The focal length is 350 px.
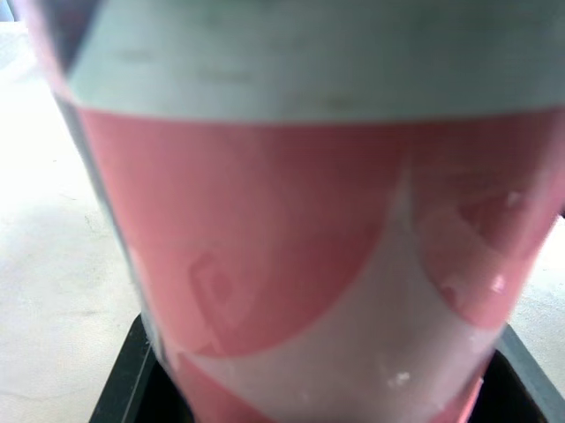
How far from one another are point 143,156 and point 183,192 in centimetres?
1.9

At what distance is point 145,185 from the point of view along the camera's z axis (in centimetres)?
10.2

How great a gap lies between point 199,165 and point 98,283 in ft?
0.213

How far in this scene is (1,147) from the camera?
19.8cm

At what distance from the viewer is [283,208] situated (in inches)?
3.29

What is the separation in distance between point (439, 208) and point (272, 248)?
0.044 m

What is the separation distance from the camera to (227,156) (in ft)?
0.290

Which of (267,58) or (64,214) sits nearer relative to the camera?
(267,58)

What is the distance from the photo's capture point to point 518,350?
0.209ft

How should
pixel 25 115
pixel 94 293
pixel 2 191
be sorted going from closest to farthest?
pixel 94 293 < pixel 2 191 < pixel 25 115

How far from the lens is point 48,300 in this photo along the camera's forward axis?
0.116 m

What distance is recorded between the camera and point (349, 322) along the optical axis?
7.7 centimetres

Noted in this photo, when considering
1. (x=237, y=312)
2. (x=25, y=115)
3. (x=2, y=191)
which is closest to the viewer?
(x=237, y=312)

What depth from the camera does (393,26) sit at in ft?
0.290

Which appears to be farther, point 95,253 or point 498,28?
point 95,253

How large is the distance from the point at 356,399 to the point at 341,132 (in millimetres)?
61

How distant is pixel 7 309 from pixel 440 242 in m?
0.135

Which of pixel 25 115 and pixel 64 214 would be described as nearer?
pixel 64 214

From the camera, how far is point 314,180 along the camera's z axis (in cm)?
8.3

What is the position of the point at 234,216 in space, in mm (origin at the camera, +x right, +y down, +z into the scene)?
(-12, 1, 87)

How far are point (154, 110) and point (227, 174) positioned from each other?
3.2 centimetres

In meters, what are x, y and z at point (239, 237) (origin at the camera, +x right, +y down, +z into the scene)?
(-0.011, 0.006, 0.087)

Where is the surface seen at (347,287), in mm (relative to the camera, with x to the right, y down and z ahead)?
(15, 17, 79)
